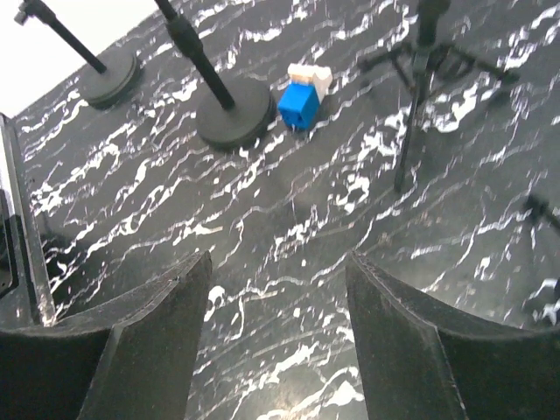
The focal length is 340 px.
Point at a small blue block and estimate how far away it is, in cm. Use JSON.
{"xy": [298, 105], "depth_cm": 38.8}
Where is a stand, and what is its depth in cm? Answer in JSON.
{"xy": [108, 79], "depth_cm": 55.0}
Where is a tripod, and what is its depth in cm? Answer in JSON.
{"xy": [453, 67], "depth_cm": 38.2}
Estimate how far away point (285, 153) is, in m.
0.407
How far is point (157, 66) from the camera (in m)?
0.553
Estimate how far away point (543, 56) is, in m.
0.355
